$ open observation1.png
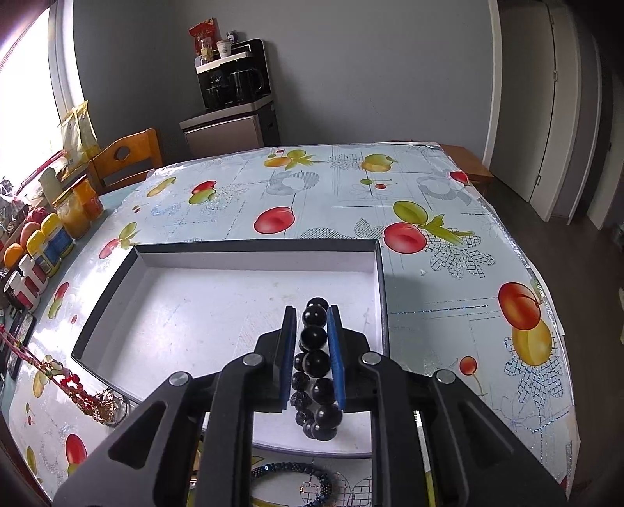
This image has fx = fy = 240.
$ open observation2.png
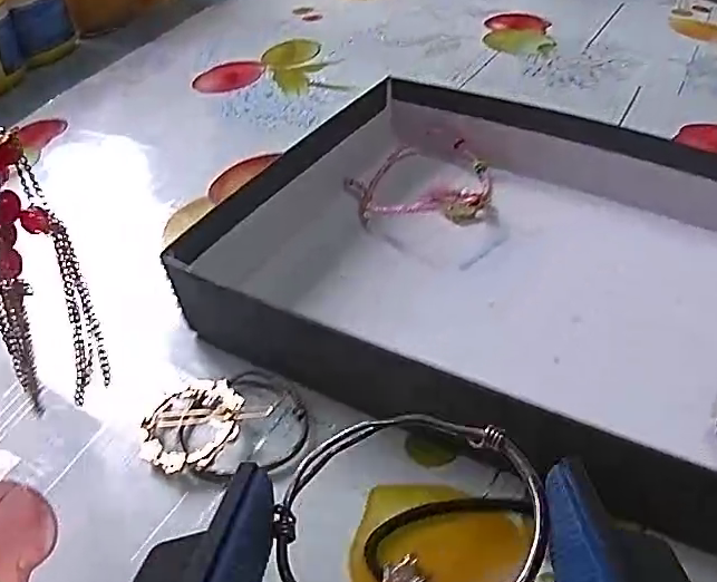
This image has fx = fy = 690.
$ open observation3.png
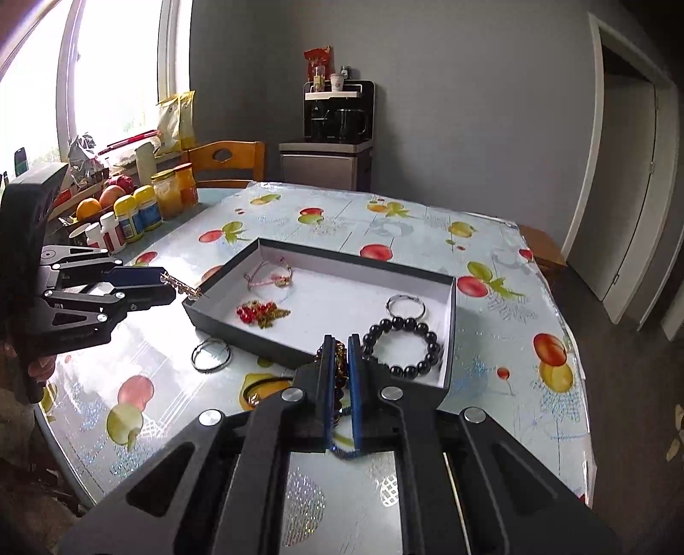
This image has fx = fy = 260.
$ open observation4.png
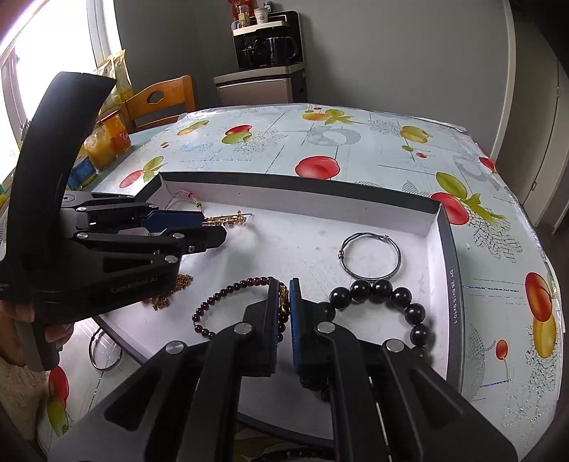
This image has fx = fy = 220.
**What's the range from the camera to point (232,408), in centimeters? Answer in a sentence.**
Point (232,408) has a depth from the camera of 4.2 centimetres.

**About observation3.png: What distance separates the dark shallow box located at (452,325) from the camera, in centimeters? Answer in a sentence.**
The dark shallow box located at (452,325) sits 24.8 centimetres from the camera.

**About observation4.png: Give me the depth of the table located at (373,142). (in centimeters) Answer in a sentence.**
Looking through the camera, the table located at (373,142) is about 29.6 centimetres away.

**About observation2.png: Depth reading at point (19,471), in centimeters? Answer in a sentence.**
The photo places point (19,471) at a depth of 23.2 centimetres.

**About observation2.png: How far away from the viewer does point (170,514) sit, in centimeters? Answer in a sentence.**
The camera depth at point (170,514) is 21.5 centimetres.

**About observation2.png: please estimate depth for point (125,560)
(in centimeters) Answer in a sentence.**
Seen from the camera, point (125,560) lies at a depth of 20.2 centimetres.

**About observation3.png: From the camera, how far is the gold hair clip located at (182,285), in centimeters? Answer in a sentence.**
The gold hair clip located at (182,285) lies at roughly 19.5 centimetres from the camera.

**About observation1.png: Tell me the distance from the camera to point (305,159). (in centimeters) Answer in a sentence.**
The distance from the camera to point (305,159) is 45.3 centimetres.

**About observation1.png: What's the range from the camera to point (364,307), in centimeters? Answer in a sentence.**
Seen from the camera, point (364,307) lies at a depth of 20.2 centimetres.

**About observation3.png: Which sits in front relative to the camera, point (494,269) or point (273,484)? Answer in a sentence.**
Comparing point (494,269) with point (273,484), the nearer to the camera is point (273,484).

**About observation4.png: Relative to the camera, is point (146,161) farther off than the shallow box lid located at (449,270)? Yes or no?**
yes

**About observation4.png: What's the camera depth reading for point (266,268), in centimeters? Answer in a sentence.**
The z-distance from the camera to point (266,268) is 16.4 centimetres.

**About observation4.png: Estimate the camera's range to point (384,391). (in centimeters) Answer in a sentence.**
From the lens, point (384,391) is about 5.0 centimetres away.

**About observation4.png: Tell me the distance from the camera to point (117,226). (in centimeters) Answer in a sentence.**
The depth of point (117,226) is 13.0 centimetres.

